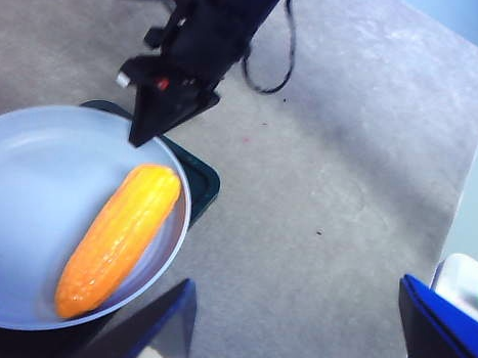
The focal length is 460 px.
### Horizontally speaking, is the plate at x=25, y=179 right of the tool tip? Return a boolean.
false

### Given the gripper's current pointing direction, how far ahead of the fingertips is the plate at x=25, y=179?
The fingertips would come level with the plate at x=25, y=179 after a forward move of 28.1 cm.

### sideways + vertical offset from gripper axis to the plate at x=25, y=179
To line the gripper up with the plate at x=25, y=179 in its own frame, it should move 24.3 cm to the left and 7.4 cm down.

